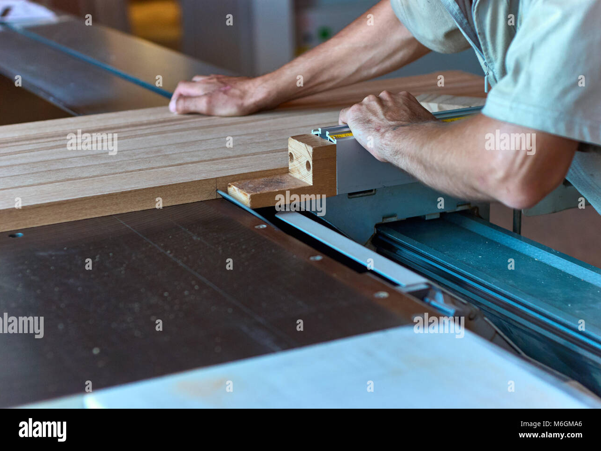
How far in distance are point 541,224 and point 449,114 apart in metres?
2.24

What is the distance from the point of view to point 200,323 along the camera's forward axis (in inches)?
28.8

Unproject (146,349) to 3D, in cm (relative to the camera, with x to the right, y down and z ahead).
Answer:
(-15, 12, 68)

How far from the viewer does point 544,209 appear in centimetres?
131

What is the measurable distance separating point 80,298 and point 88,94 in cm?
117

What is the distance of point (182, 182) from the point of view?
1.08 metres

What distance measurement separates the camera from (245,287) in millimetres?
812

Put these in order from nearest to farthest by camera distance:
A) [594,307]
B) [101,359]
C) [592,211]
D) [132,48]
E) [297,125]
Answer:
[101,359] → [594,307] → [297,125] → [132,48] → [592,211]

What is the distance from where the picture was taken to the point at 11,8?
300 centimetres

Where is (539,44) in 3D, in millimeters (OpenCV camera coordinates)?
(273, -206, 811)

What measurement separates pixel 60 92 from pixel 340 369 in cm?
147

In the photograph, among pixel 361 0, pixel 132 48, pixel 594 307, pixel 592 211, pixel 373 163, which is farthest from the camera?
pixel 361 0

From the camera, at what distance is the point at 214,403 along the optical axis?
0.60 metres

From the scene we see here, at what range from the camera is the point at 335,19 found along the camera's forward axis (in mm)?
4449

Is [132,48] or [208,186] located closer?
[208,186]

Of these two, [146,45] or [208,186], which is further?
[146,45]

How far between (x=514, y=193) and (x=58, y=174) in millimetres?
688

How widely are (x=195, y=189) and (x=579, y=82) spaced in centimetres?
57

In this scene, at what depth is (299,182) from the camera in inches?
44.2

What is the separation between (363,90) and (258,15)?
321 centimetres

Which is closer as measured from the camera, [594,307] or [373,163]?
[594,307]

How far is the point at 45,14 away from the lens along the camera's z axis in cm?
296

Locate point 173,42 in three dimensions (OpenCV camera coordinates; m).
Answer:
(-1.12, -1.61, 6.25)
